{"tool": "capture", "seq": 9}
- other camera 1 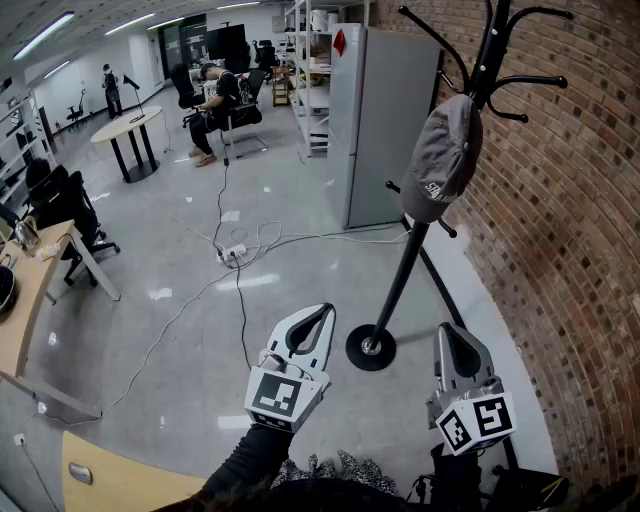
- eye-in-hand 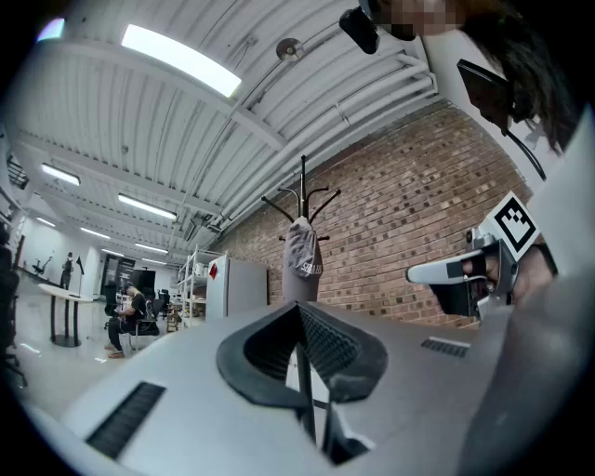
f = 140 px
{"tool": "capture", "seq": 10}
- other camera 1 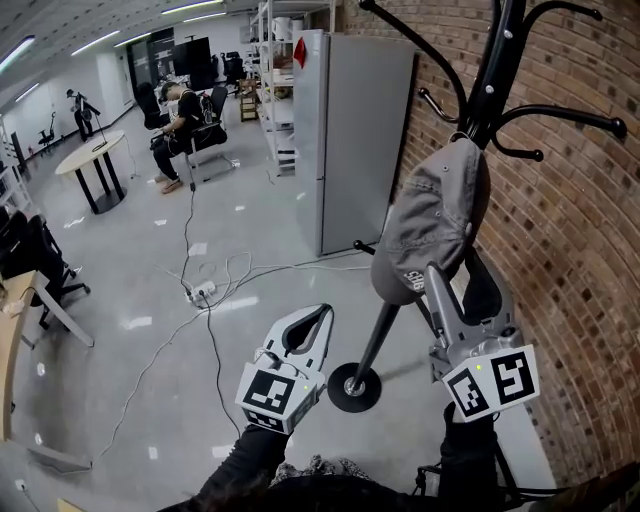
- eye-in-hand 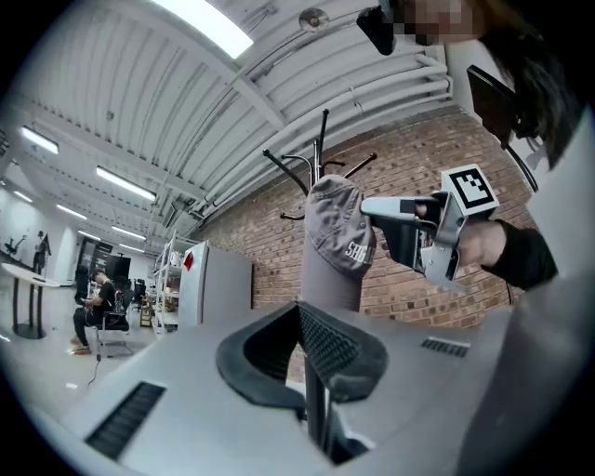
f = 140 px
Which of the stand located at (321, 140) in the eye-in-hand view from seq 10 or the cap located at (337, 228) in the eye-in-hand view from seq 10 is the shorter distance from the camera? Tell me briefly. The nearer one is the cap.
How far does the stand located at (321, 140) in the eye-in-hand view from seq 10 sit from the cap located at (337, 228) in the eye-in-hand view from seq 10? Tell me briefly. Around 1.4 ft, point to point.
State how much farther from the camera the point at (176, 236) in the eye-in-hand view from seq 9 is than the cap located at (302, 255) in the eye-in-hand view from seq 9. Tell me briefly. Just about 9.0 ft.
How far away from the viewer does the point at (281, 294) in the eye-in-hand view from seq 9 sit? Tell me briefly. It's about 4.9 ft away.
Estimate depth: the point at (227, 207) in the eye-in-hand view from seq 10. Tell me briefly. Approximately 7.8 ft.
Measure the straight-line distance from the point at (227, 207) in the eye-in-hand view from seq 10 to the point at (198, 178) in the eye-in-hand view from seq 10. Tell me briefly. Best guess: 2.5 ft.
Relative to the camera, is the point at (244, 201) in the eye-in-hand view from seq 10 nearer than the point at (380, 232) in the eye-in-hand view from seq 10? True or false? false
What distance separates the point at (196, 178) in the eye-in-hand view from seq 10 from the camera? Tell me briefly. 6.9 ft or so.
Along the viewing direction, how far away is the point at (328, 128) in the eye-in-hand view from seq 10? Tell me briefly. I'd estimate 4.0 ft.
